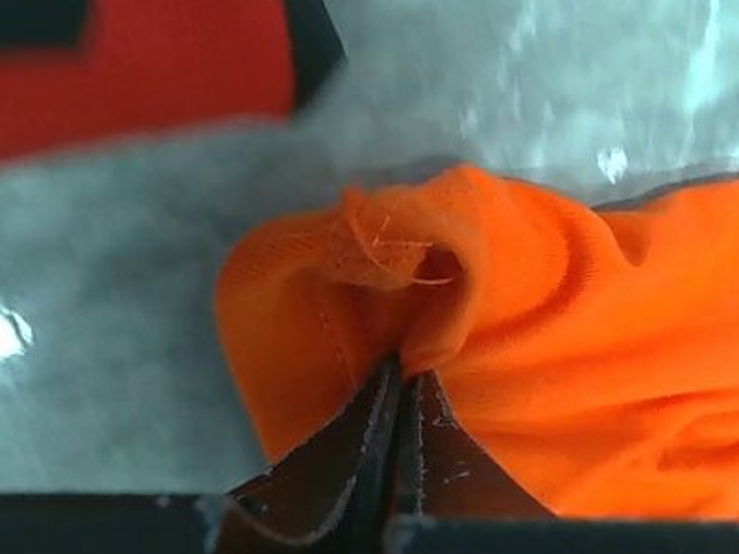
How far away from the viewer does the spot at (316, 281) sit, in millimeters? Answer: Around 137 mm.
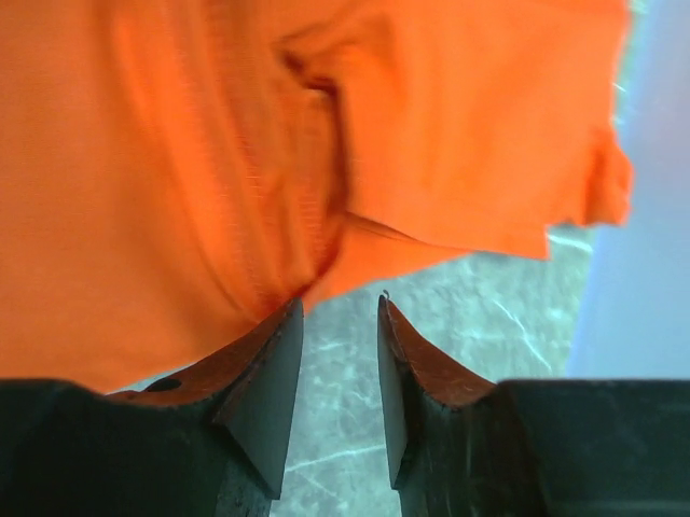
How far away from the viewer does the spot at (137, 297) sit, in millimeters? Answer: Around 147 mm.
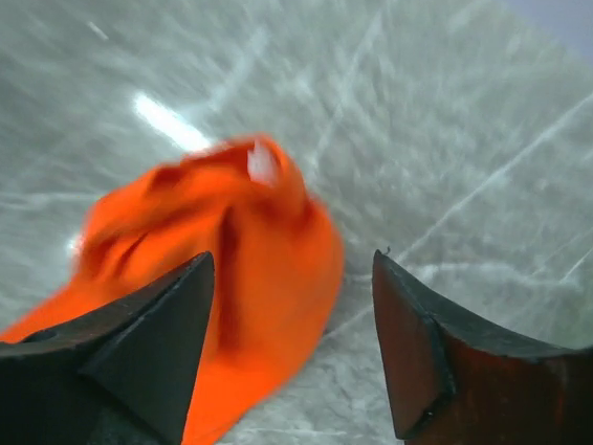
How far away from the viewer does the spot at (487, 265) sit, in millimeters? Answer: Around 392 mm.
